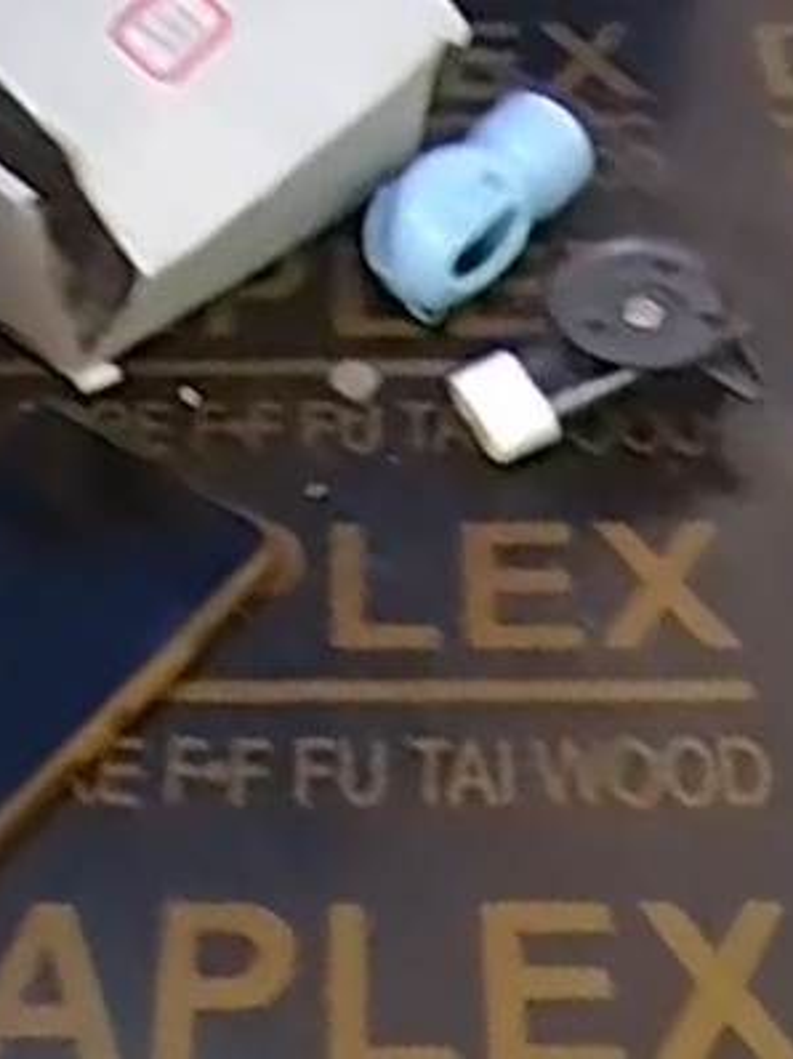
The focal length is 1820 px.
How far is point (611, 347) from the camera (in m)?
0.418
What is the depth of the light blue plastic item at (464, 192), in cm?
46.8
